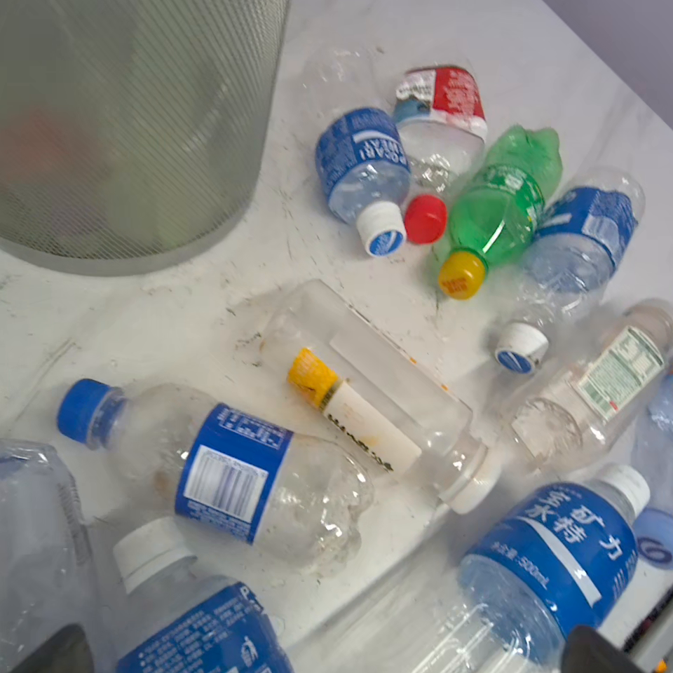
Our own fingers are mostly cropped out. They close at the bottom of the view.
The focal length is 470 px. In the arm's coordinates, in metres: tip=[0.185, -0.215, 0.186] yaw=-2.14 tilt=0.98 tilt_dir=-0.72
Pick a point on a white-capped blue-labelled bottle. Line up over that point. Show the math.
White-capped blue-labelled bottle: at (200, 671)
Spot straight below the gripper: (272, 655)
Error right in the image: about -0.028 m
Error up in the image: about -0.005 m
Image right, in the arm's axes = (cos(yaw), sin(yaw)) = (cos(-2.14), sin(-2.14)) = (-0.539, -0.842)
Image up, in the arm's axes = (-sin(yaw), cos(yaw)) = (0.842, -0.539)
Move = error right * image right + error up * image up = -0.028 * (-0.539, -0.842) + (-0.005) * (0.842, -0.539) = (0.011, 0.026) m
Target = tip + move = (0.185, -0.215) + (0.011, 0.026) = (0.196, -0.189) m
Distance to move = sqrt(0.011^2 + 0.026^2) = 0.028 m
Lined up before moving (within 0.02 m)? 0.028 >= 0.02, so no
